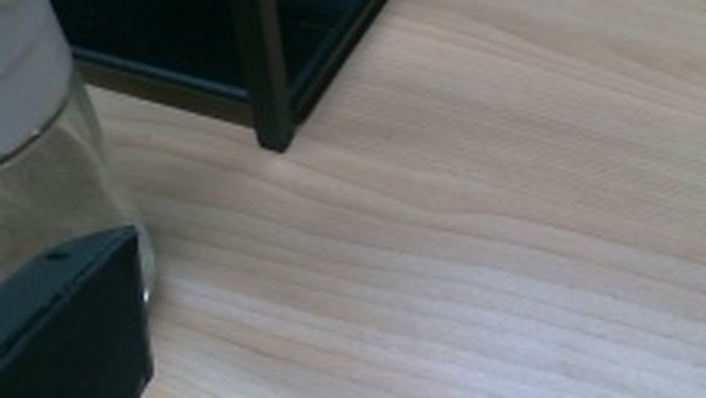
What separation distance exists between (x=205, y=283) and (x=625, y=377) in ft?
0.412

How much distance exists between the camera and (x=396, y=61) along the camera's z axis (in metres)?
0.279

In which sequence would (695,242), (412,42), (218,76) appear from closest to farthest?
(695,242) < (218,76) < (412,42)

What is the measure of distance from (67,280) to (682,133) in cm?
23.0

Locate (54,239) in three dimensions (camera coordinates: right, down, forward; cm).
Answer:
(-6.5, 0.9, 15.2)

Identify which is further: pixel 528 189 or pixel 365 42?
pixel 365 42

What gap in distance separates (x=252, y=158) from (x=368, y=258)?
0.200 feet

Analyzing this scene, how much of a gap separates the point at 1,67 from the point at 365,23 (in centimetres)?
18.4

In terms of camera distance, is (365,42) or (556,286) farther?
(365,42)

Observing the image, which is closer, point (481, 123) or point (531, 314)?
point (531, 314)

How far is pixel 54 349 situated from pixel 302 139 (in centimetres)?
18.4

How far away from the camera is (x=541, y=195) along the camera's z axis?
0.228m

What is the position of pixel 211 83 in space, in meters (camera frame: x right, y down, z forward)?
(-0.050, -0.042, 0.248)

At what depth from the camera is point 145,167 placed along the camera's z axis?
0.801 feet

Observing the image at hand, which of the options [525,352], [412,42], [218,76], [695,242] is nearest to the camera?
[525,352]

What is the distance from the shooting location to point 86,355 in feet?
0.251

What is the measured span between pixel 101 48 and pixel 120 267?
0.679 ft

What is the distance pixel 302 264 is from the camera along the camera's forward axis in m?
0.214

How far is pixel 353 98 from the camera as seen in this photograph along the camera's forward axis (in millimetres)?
265

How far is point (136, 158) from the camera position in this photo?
0.248 m

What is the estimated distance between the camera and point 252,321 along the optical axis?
0.202m

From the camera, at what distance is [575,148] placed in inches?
9.52

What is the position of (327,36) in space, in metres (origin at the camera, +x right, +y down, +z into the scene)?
(-0.009, -0.064, 0.269)
